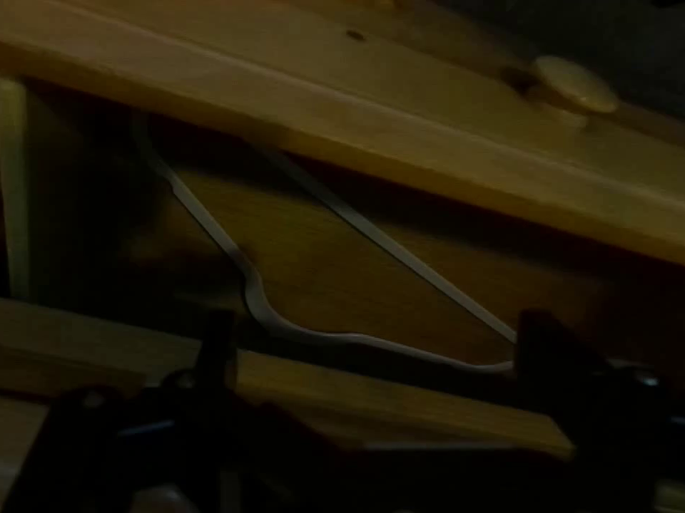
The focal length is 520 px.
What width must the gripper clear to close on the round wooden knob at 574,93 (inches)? About 1.5 in.
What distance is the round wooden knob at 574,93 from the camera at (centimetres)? About 24.2 cm.
